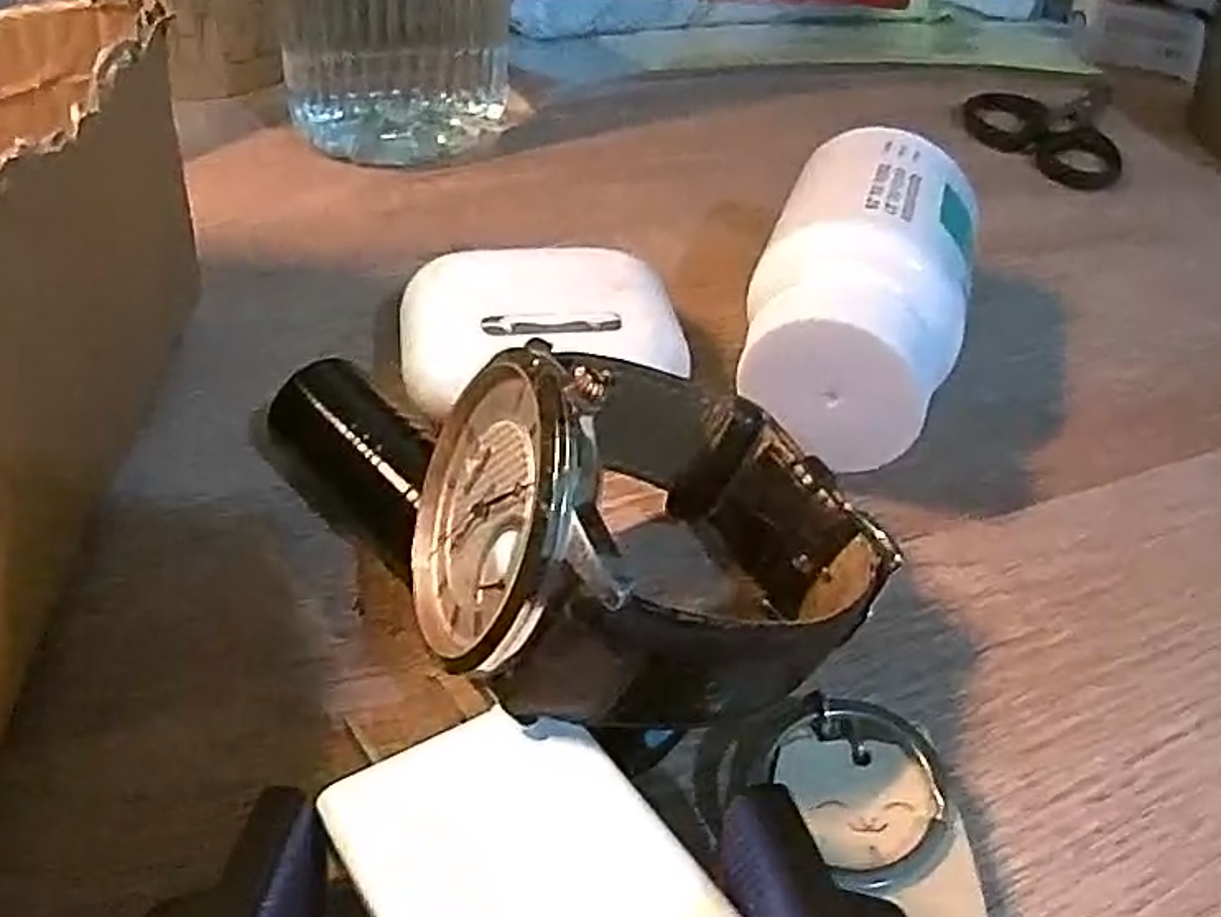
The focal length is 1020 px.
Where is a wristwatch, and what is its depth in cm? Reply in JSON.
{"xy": [537, 519], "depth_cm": 11.1}
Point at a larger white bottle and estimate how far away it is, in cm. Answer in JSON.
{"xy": [864, 288], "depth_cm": 16.1}
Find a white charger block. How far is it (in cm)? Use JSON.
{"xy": [537, 914], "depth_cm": 10.3}
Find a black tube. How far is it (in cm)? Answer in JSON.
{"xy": [346, 453], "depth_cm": 16.3}
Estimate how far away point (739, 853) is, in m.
0.11
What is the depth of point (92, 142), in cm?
13.6
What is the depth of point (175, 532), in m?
0.17
